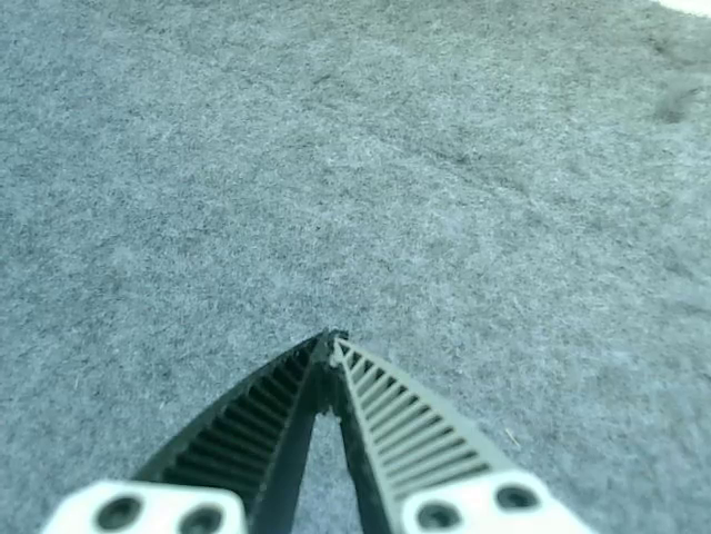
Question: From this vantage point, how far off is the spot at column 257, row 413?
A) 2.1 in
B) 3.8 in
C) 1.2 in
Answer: B

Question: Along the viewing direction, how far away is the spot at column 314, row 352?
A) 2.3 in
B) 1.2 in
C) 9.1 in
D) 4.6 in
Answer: D

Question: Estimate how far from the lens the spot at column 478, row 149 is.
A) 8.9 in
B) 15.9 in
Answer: A

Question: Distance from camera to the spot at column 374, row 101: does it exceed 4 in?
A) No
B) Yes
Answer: B

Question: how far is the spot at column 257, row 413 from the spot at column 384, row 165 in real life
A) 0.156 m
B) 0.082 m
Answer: A

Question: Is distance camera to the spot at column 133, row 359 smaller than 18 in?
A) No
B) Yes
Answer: B

